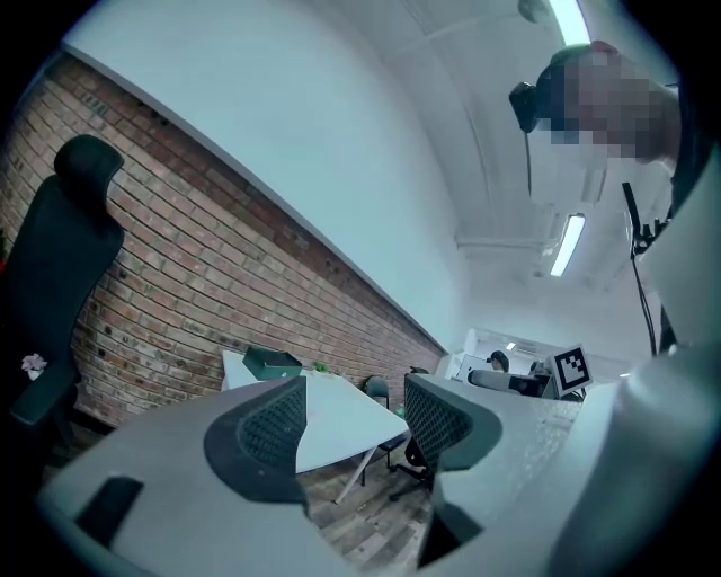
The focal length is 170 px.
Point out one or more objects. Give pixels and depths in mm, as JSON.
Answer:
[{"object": "table", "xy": [345, 415], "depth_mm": 670}, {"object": "box", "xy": [270, 364], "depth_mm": 645}]

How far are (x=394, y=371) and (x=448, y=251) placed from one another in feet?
5.56

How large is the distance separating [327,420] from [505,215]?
9.379 feet

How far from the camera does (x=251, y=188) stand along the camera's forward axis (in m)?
0.66

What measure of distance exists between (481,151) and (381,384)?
8.742 feet

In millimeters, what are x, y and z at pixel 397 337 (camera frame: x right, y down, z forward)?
(392, 518, 1763)

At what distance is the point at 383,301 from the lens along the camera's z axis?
148.9 centimetres

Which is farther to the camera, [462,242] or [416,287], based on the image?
[462,242]

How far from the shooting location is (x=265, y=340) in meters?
0.81

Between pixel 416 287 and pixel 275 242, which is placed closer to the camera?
pixel 275 242

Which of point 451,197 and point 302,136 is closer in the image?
point 302,136

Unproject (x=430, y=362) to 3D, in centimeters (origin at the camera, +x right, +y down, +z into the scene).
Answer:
(126.4, 131.6, 279.5)

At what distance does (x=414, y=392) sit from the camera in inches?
3.35

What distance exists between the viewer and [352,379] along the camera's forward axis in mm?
1344

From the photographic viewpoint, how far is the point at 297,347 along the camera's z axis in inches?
37.58

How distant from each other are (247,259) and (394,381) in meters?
1.99

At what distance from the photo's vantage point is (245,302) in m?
0.72

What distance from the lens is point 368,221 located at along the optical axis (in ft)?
3.31
